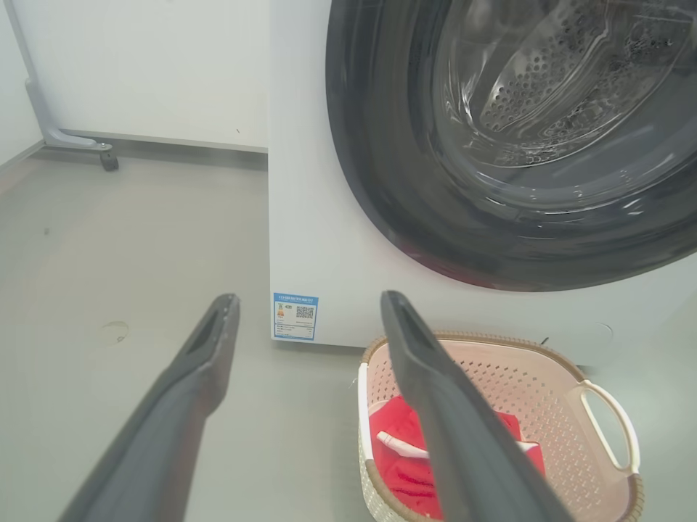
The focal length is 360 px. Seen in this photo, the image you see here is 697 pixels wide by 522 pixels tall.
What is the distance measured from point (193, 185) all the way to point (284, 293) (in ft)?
2.179

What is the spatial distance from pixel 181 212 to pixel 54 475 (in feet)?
2.093

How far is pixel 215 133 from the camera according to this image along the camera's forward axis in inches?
40.58

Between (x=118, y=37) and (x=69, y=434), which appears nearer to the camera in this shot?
(x=69, y=434)

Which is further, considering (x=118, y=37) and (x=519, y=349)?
(x=118, y=37)

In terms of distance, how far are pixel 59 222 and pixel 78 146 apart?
345 millimetres

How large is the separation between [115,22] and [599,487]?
4.203 feet

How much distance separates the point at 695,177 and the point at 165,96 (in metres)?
1.098

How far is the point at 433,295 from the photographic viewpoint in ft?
1.727

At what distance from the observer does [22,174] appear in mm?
947

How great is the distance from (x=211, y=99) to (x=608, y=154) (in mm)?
935

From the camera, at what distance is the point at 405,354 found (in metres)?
0.084

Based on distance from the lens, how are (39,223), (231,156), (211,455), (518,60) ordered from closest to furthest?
(518,60)
(211,455)
(39,223)
(231,156)

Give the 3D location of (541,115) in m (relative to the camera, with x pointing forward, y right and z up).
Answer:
(0.387, 0.200, 0.151)

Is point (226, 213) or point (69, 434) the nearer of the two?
point (69, 434)

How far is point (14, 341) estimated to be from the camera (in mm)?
538

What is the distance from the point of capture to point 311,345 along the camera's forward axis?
0.632 metres

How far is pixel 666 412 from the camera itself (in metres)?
0.635

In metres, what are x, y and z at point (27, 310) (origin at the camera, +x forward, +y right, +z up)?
(0.591, -0.591, -0.091)

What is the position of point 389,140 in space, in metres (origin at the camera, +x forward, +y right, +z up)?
(0.352, 0.039, 0.116)

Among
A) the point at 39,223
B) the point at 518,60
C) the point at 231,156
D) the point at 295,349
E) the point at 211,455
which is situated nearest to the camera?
the point at 518,60

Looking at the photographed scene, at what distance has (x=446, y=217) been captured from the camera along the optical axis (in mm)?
403

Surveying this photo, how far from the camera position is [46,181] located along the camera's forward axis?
0.934 metres
